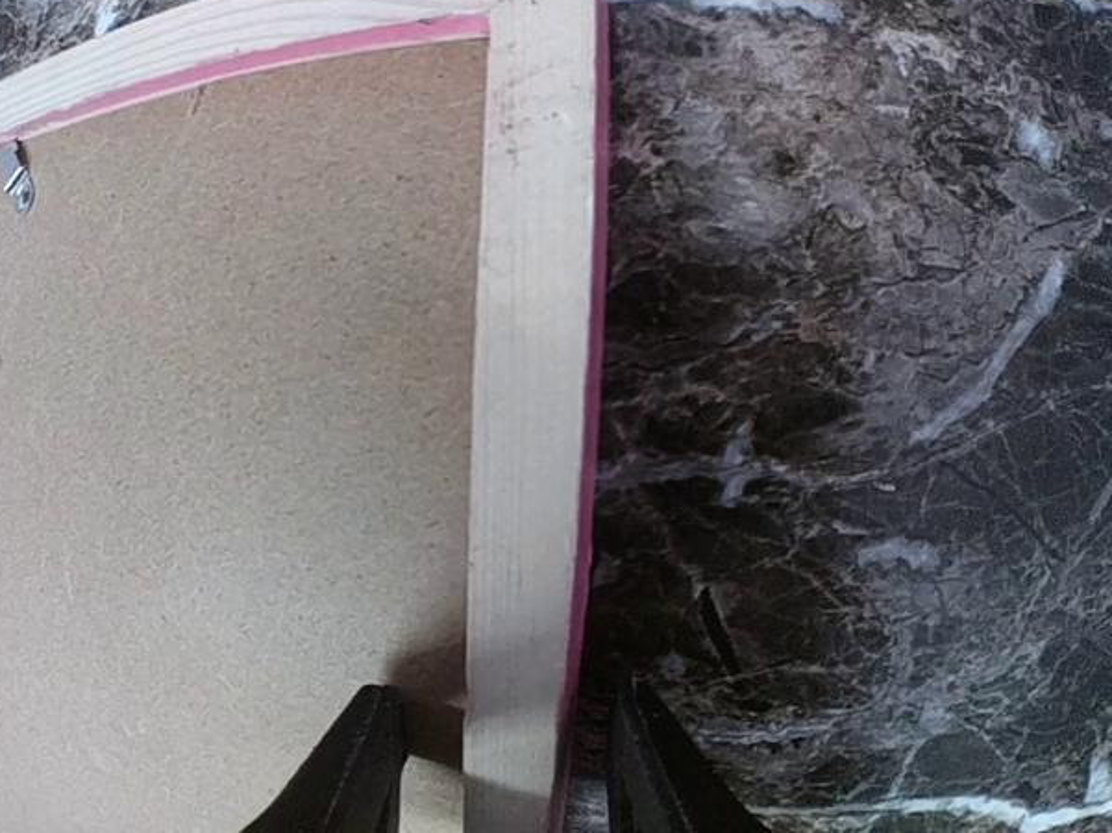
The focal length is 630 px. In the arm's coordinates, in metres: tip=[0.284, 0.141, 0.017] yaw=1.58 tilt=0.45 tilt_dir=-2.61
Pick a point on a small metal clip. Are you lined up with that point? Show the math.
Small metal clip: at (12, 158)
Spot straight below the gripper: (505, 711)
Error right in the image ≈ -0.118 m
Error up in the image ≈ 0.107 m
Image right, in the arm's axes = (cos(yaw), sin(yaw)) = (cos(1.58), sin(1.58)) = (-0.009, 1.000)
Image up, in the arm's axes = (-sin(yaw), cos(yaw)) = (-1.000, -0.009)
Move = error right × image right + error up × image up = -0.118 × (-0.009, 1.000) + 0.107 × (-1.000, -0.009) = (-0.106, -0.119) m
Goal = tip + move = (0.284, 0.141) + (-0.106, -0.119) = (0.178, 0.022) m
Distance to move = √((-0.106)² + (-0.119)²) = 0.159 m
Lined up (within 0.02 m)? 0.159 ≥ 0.02, so no
